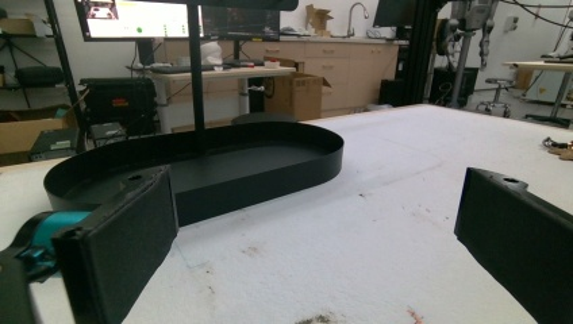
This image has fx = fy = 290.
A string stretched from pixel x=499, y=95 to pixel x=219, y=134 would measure 4.3 m.
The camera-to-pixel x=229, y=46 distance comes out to 2.1 m.
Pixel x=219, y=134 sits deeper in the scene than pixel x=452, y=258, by 0.2 m.
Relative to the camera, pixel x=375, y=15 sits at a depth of 3.2 m.
